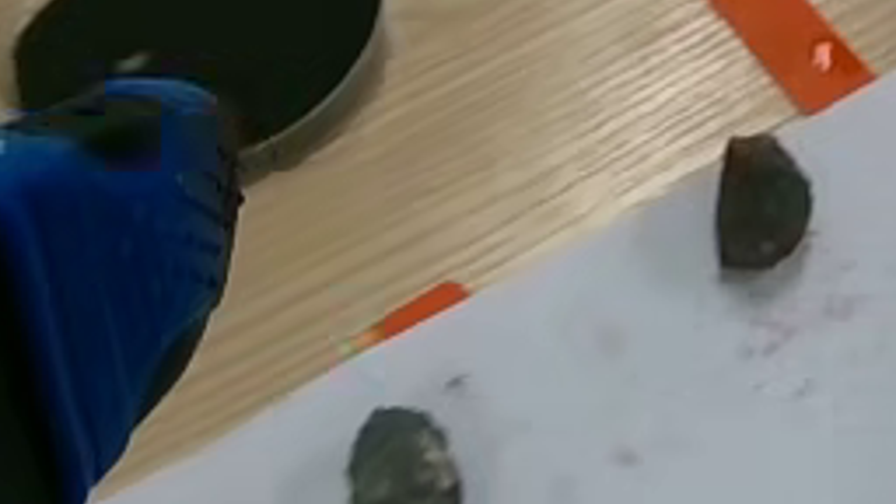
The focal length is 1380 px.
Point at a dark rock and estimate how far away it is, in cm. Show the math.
Position in the image: (404, 474)
Opposite edges: (351, 491), (460, 491)
Size in pixels = 460 - 351 = 109 px
Physical size ≈ 1.9 cm
Distance from the camera = focal length × physical size / size in pixels = 1380 × 1.9 / 109 = 24.1 cm
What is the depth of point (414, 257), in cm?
28.4
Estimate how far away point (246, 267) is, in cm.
28.3
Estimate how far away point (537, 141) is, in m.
0.30
